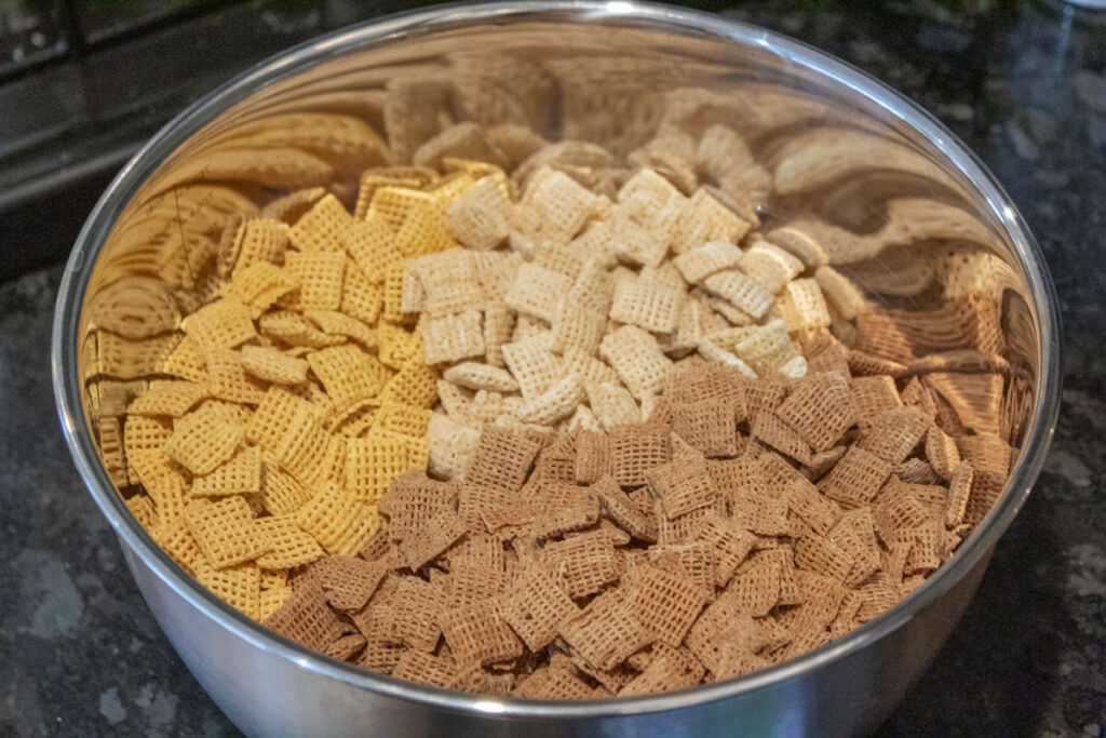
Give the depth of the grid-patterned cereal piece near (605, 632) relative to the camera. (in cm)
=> 38.6
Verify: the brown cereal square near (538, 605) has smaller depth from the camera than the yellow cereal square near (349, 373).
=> Yes.
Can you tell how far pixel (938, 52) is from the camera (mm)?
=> 597
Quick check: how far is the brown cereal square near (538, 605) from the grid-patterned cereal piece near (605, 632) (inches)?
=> 0.7
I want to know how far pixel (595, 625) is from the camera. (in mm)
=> 388
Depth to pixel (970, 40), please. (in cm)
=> 60.0
